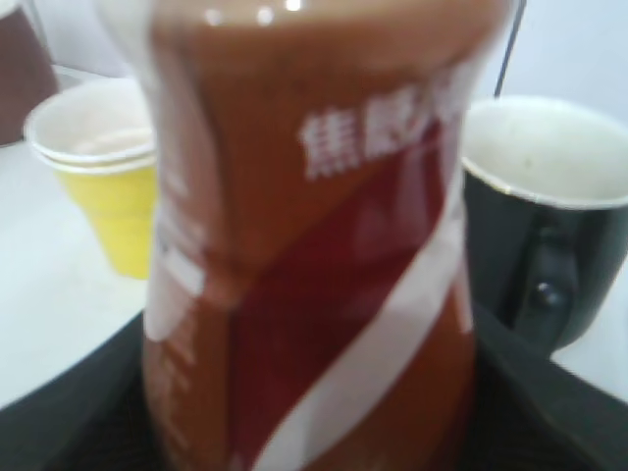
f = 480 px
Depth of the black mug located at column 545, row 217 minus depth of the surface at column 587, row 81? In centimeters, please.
-19.8

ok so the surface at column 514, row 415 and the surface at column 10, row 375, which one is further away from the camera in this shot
surface at column 10, row 375

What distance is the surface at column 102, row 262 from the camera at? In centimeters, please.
32.1

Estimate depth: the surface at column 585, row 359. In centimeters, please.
24.9

